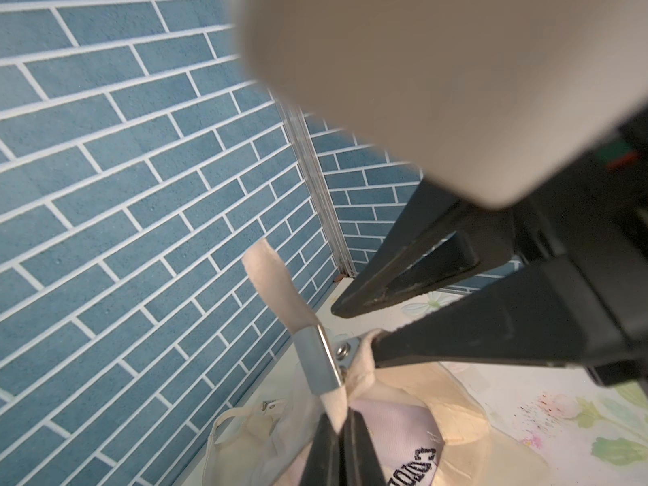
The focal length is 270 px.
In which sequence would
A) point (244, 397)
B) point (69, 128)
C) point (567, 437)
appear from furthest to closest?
point (244, 397), point (69, 128), point (567, 437)

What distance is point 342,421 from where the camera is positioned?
0.261 ft

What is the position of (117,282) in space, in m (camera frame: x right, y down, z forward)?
(-0.292, 0.053, 0.402)

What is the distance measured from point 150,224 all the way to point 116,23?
251mm

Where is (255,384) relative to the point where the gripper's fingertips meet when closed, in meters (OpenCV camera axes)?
(-0.146, 0.218, 0.463)

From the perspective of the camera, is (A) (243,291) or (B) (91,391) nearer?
(B) (91,391)

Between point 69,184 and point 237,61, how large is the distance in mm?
335

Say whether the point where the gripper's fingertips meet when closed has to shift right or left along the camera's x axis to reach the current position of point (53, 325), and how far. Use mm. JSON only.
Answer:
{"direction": "left", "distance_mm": 339}

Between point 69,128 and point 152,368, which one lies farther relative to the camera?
point 152,368

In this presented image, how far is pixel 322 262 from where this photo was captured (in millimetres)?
737

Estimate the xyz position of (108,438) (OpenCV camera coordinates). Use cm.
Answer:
(-30.9, 26.2, 39.2)

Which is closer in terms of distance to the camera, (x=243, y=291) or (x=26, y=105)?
(x=26, y=105)

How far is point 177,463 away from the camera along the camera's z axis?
0.466m

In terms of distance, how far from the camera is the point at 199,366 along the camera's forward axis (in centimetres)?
49.4

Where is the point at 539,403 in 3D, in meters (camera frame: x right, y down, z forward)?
(0.290, 0.202, 0.336)

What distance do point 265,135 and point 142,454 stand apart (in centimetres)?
56.6

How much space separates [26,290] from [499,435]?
59.9 cm

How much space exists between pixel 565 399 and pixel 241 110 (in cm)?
67.3

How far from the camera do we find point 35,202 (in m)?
0.343

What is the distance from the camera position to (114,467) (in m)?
0.397

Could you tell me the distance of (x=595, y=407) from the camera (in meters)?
0.313

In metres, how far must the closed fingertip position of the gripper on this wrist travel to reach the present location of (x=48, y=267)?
0.427

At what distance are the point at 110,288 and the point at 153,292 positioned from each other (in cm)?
5.5

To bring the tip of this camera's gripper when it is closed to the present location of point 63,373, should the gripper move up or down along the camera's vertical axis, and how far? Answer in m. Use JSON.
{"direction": "down", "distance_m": 0.100}

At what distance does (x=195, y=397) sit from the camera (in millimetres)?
489

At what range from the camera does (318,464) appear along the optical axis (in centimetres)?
6.4

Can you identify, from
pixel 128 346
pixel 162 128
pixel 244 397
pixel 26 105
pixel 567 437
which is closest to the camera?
pixel 567 437
